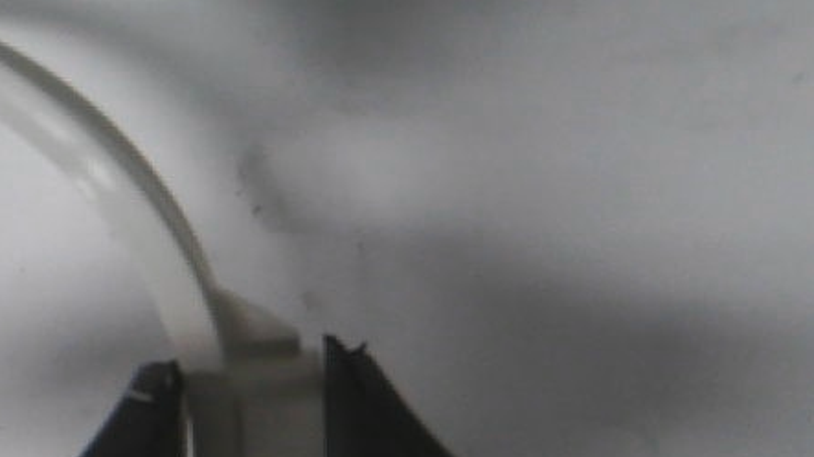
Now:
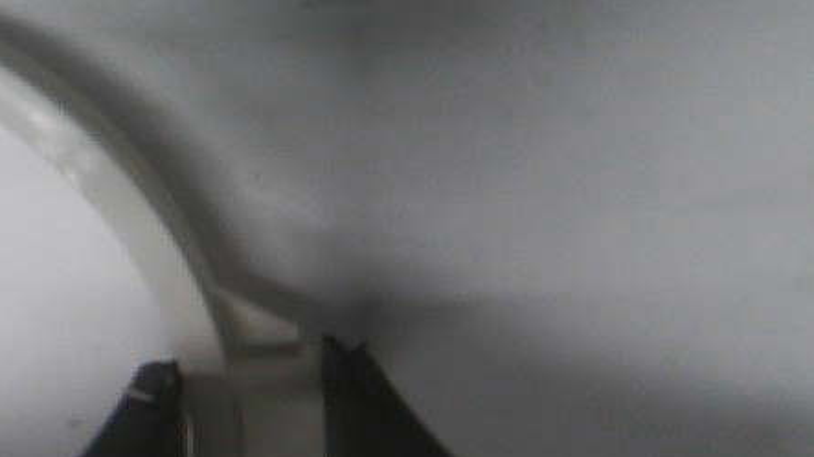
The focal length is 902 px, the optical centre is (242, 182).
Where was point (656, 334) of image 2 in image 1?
[581, 165]
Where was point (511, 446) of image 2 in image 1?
[462, 256]
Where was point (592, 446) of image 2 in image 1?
[528, 257]
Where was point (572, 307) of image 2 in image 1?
[512, 142]
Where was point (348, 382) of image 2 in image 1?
on the gripper
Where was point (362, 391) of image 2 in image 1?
on the gripper
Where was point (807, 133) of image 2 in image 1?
out of view
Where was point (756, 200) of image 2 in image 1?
[663, 55]
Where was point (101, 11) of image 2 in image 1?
out of view
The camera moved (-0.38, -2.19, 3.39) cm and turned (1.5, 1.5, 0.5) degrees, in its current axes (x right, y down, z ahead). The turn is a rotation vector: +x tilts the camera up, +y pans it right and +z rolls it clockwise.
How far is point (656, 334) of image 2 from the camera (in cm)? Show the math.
Match in image 1: (581, 165)
Lens distortion: small
Corrected for the turn = (581, 165) rotated by (-1.5, -1.5, -0.5) degrees = (554, 186)
Parallax in y = 186 − 334 = -148 px
Pixels from centre = 186 − 182 = 4 px
Depth = (focal length × move down − pixels from centre × move ahead) / parallax = (902 × (-2.19) − 4 × 3.39) / (-148) = (-1975.38 − 13.56) / (-148) = -1988.94 / (-148) = 13.4 cm
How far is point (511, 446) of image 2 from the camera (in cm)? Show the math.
Match in image 1: (462, 256)
Lens distortion: small
Corrected for the turn = (462, 256) rotated by (-1.5, -1.5, -0.5) degrees = (438, 277)
Parallax in y = 277 − 446 = -169 px
Pixels from centre = 277 − 182 = 95 px
Depth = (focal length × move down − pixels from centre × move ahead) / parallax = (902 × (-2.19) − 95 × 3.39) / (-169) = (-1975.38 − 322.05) / (-169) = -2297.43 / (-169) = 13.6 cm
